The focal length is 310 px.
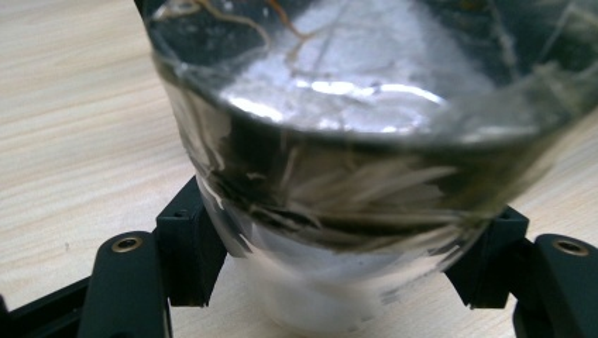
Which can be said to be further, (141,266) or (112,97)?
(112,97)

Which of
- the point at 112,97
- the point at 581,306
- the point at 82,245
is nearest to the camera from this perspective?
the point at 581,306

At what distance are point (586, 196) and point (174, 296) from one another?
25.4 centimetres

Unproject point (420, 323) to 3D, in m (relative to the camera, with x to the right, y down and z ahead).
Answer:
(0.063, 0.079, 0.154)

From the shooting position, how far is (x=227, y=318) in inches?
6.21

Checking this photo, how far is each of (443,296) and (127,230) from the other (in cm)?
18.5

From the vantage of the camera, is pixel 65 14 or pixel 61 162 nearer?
pixel 61 162

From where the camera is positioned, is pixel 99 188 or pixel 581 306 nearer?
pixel 581 306

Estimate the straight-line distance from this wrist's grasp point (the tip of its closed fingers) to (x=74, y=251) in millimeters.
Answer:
162

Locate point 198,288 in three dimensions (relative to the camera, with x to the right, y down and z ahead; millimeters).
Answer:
(-25, 30, 77)

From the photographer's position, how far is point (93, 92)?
258 millimetres

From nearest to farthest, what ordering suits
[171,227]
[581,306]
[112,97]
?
[581,306] < [171,227] < [112,97]

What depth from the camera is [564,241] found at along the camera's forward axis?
68 mm

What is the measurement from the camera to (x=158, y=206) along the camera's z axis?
19.4 centimetres

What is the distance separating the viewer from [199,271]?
7.6 cm

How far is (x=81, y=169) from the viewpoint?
21.0 cm

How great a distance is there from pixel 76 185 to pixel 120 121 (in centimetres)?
5.9

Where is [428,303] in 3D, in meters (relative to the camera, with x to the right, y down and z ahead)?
(0.069, 0.071, 0.160)

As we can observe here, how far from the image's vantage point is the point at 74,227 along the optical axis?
18.6cm

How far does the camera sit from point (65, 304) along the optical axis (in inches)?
2.54

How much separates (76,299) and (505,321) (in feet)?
0.62

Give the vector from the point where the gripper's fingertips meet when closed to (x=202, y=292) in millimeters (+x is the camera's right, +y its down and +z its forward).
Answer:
(-35, 25, -35)

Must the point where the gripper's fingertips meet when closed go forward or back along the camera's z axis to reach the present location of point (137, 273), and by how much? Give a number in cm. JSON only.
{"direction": "back", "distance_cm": 5.3}

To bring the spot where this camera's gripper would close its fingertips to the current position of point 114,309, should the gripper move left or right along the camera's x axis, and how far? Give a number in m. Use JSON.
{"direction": "left", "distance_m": 0.042}

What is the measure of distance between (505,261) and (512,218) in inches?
0.44

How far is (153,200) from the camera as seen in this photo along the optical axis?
0.642 feet
